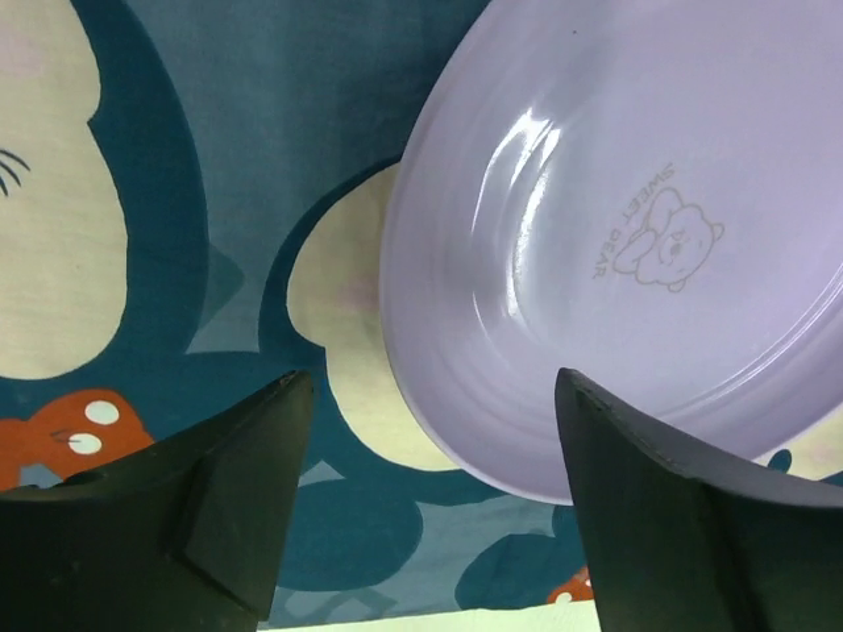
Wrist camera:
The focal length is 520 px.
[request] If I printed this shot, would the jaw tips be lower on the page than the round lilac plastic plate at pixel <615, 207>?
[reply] Yes.
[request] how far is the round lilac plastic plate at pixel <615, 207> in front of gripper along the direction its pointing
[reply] 1.8 in ahead.
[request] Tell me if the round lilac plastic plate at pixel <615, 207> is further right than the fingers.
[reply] Yes.
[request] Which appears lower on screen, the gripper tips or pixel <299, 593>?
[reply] In the picture, pixel <299, 593> appears lower than the gripper tips.
